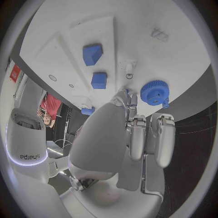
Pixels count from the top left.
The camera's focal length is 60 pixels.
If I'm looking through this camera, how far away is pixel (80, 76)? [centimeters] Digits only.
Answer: 10.6
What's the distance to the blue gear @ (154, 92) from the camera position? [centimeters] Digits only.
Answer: 9.5
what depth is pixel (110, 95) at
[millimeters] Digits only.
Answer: 155
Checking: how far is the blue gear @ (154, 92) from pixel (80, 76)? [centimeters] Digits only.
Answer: 14.1
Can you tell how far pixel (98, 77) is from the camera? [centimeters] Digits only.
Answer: 9.1
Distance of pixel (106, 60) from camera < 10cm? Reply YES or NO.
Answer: YES
